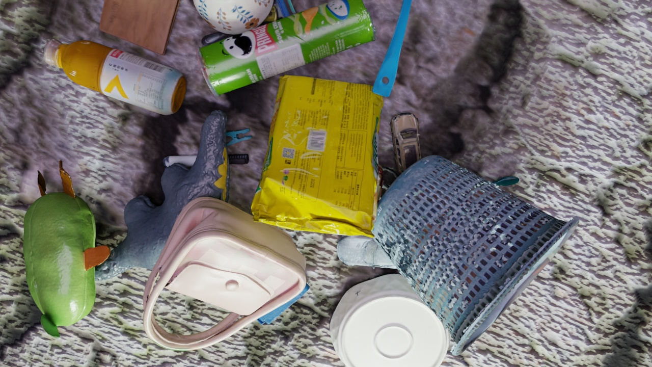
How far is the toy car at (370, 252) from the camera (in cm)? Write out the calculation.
Edges: (337, 253), (389, 257)
Real span ≈ 8.4 cm
Span in pixels = √((389 - 337)² + (257 - 253)²) = 52 px
Focal length ≈ 470 px
Distance from the camera = focal length × real span / span in pixels = 470 × 8.4 / 52 = 75.9 cm
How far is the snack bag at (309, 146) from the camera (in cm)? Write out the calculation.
Edges: (316, 78), (316, 232)
Real span ≈ 20.4 cm
Span in pixels = 232 - 78 = 154 px
Distance from the camera = focal length × real span / span in pixels = 470 × 20.4 / 154 = 62.3 cm
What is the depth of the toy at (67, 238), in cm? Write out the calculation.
Edges: (38, 172), (90, 312)
Real span ≈ 22.0 cm
Span in pixels = √((90 - 38)² + (312 - 172)²) = 149 px
Distance from the camera = focal length × real span / span in pixels = 470 × 22.0 / 149 = 69.4 cm
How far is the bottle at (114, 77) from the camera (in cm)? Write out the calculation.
Edges: (44, 49), (184, 97)
Real span ≈ 21.1 cm
Span in pixels = √((184 - 44)² + (97 - 49)²) = 148 px
Distance from the camera = focal length × real span / span in pixels = 470 × 21.1 / 148 = 67.0 cm
